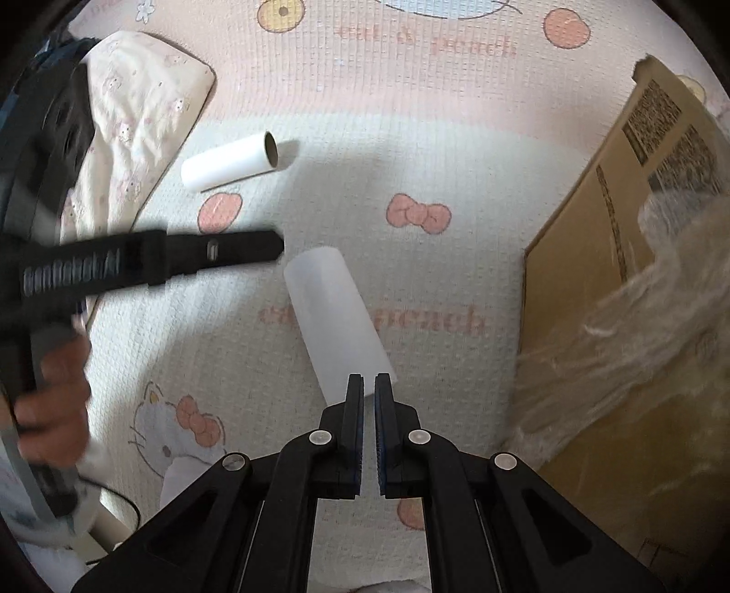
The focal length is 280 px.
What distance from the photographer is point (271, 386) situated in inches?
7.00

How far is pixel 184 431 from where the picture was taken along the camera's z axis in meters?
0.17

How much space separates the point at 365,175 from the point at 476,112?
0.17m

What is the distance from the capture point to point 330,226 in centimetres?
21.1

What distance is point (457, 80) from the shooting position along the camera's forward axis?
254mm

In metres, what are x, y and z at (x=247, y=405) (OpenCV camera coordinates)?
(-0.081, 0.067, 0.175)

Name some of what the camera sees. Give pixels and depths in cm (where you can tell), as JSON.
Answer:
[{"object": "blanket", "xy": [410, 150], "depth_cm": 22.9}, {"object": "box", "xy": [607, 283]}, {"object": "pillow", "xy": [137, 114]}]

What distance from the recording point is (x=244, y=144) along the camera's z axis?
0.21 meters

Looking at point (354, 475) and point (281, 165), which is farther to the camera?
point (281, 165)

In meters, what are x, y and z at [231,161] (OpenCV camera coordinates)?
(-0.126, -0.140, 0.217)

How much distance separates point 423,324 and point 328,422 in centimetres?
11.0

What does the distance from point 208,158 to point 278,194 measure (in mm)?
91

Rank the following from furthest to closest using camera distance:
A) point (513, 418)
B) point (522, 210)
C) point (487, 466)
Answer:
point (522, 210) → point (513, 418) → point (487, 466)

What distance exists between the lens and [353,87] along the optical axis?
0.874 feet

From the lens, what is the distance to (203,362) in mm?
187

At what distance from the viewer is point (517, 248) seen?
0.635 feet

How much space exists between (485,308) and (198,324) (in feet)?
0.71

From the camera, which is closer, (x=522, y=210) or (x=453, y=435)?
(x=453, y=435)
